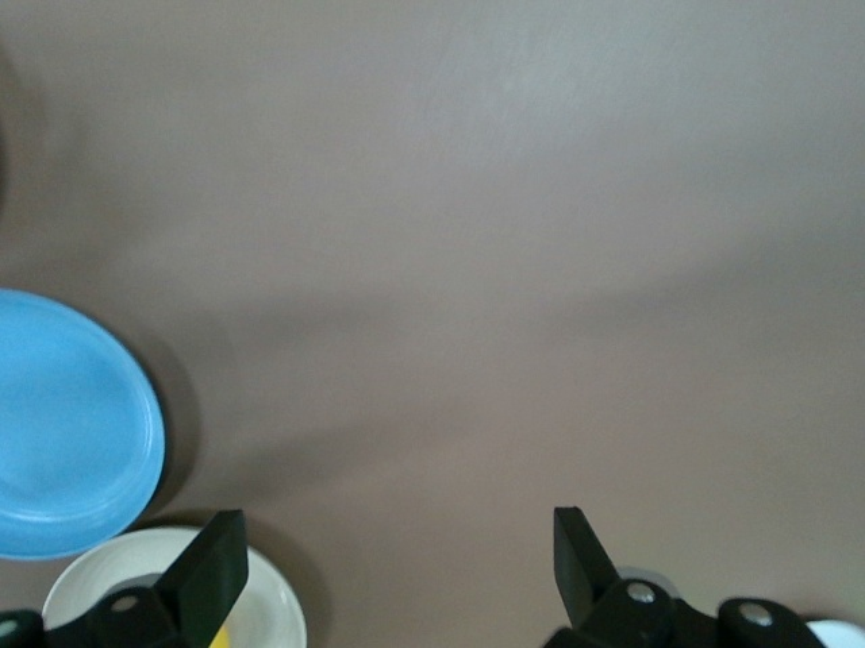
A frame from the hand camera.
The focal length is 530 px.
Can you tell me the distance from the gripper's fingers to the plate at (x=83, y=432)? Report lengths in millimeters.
321 millimeters
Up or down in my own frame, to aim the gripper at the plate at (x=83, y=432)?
down
